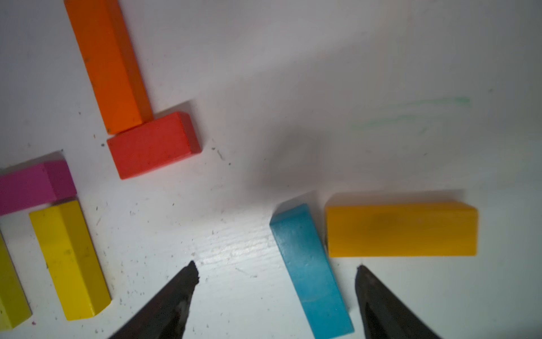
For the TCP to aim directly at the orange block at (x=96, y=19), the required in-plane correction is 12 centimeters to the left and 12 centimeters up.
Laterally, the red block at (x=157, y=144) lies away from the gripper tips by 8 centimeters to the left.
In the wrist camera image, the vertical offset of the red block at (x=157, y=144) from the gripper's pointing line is 4 centimeters up.
